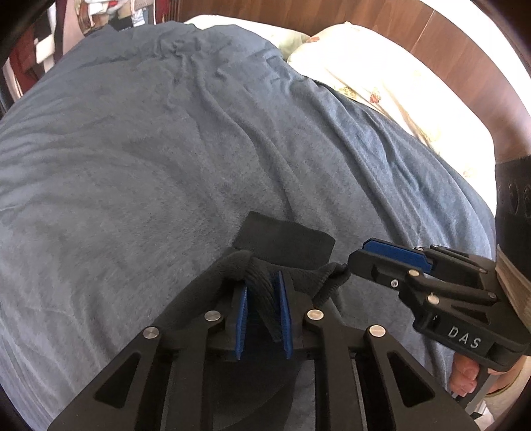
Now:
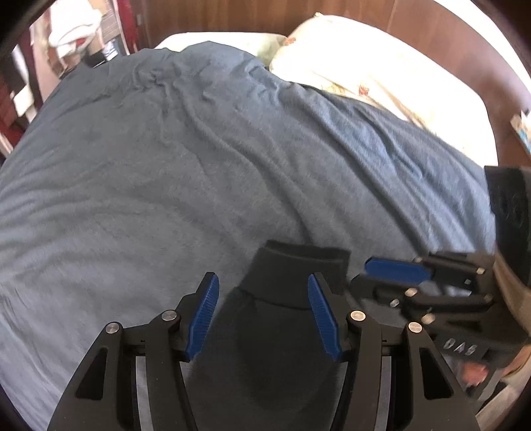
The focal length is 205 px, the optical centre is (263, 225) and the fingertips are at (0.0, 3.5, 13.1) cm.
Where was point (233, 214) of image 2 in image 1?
[219, 180]
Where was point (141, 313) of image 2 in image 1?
[105, 265]
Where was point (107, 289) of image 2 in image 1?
[77, 236]
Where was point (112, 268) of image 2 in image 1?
[87, 215]
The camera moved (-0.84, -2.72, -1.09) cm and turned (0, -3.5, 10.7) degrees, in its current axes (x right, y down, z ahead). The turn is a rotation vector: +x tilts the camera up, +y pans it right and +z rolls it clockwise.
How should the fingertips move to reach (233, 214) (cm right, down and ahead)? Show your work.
In image 1: (219, 180)
Lens distortion: small
Without the rotation = (219, 180) rotated by (0, 3.5, -10.7) degrees = (224, 188)
Parallax in y = 188 - 214 = -26 px
Pixels from centre = 188 - 225 = -37 px
Depth = (focal length * move down - pixels from centre * move ahead) / parallax = (205 * (-2.72) - (-37) * (-1.09)) / (-26) = (-557.6 - 40.33) / (-26) = -597.93 / (-26) = 23.0 cm
Right of the camera = (x - centre x) * depth / focal length = (233 - 263) * 23.0 / 205 = -3.4 cm
Down from the camera = (y - centre y) * depth / focal length = (214 - 225) * 23.0 / 205 = -1.2 cm
Offset = (right, down, depth) - fingertips = (-3.4, -1.2, 23.0) - (0.0, 3.5, 13.1) = (-3.4, -4.7, 9.9) cm
Would closing now pinch that exact spot? no
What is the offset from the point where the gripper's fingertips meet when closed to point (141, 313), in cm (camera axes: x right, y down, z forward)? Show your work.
In image 1: (105, 265)
Lens distortion: too large to triangulate
Depth ~ 17.9 cm
Right of the camera ~ -13.3 cm
Down from the camera ~ 9.7 cm
Offset = (right, down, depth) - fingertips = (-13.3, 9.7, 17.9) - (0.0, 3.5, 13.1) = (-13.3, 6.2, 4.8) cm
Would closing now pinch that exact spot? no
